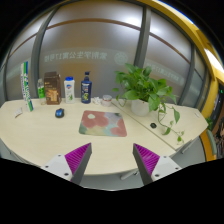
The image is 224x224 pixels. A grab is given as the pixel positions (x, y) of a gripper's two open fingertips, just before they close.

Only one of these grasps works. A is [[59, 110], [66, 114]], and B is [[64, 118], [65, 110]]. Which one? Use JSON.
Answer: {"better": "A", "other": "slips"}

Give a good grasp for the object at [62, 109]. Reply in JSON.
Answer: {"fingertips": [[53, 115], [66, 112]]}

